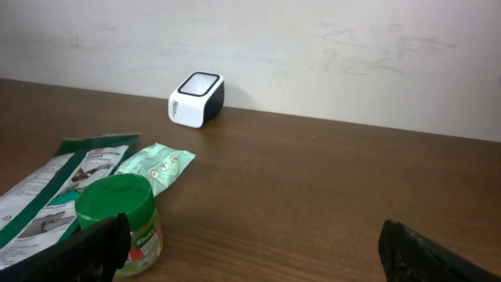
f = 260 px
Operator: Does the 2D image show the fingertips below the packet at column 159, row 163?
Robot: yes
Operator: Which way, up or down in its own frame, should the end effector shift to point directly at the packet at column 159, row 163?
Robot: down
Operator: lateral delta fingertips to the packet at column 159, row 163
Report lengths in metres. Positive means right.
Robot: -0.125
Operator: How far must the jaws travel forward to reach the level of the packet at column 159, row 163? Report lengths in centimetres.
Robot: 23.5
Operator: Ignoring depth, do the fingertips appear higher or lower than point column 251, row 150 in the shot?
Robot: lower
